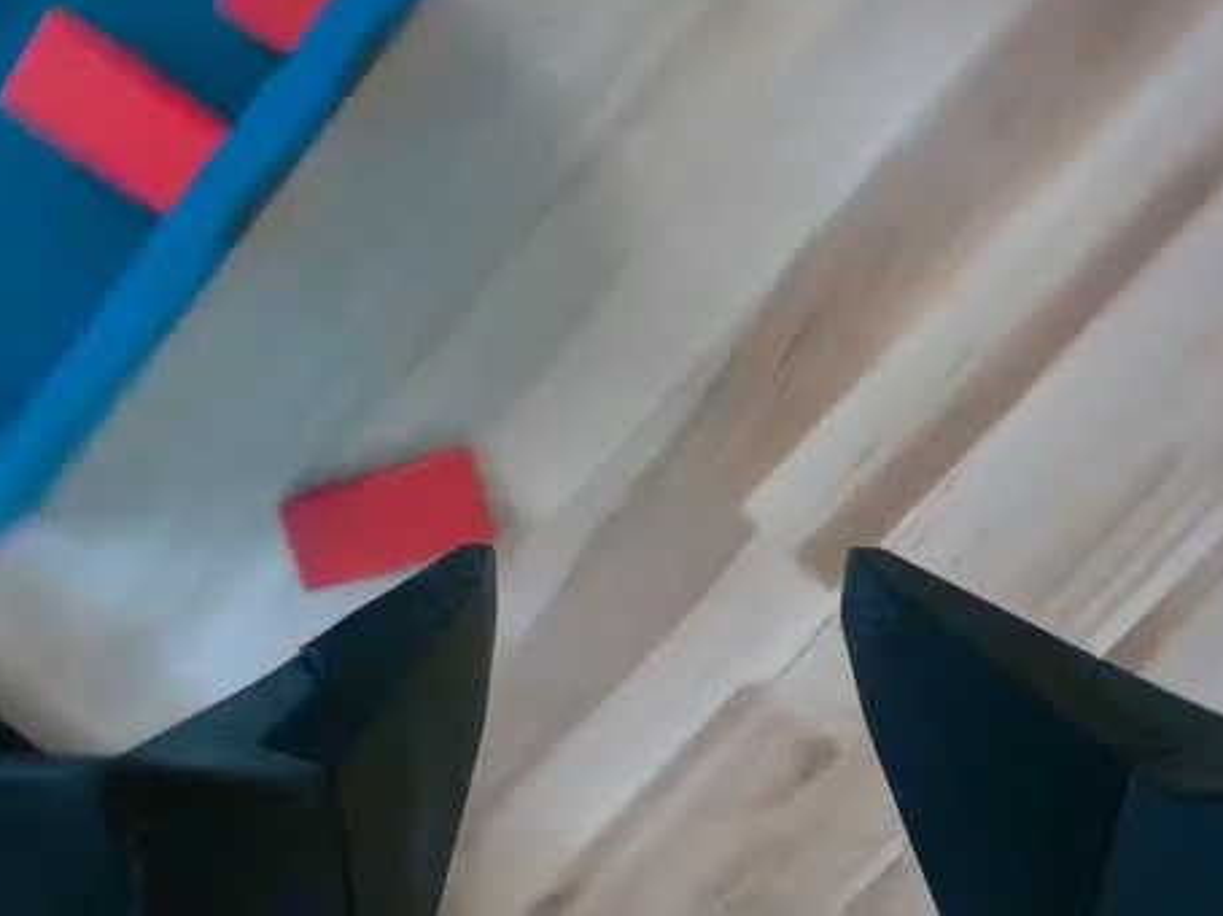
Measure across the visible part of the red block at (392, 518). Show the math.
Actual span ≈ 6.3 cm
Edges: (292, 549), (483, 492)
Span in the image = √((483 − 292)² + (549 − 492)²) = 199 px
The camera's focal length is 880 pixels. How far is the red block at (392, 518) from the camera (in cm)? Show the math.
Distance from the camera = focal length × actual span / span in the image = 880 × 6.3 / 199 = 27.9 cm
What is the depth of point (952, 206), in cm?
27.3
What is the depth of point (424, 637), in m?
0.08
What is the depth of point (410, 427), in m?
0.28
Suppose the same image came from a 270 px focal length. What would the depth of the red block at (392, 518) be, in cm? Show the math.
Distance from the camera = focal length × actual span / span in the image = 270 × 6.3 / 199 = 8.5 cm
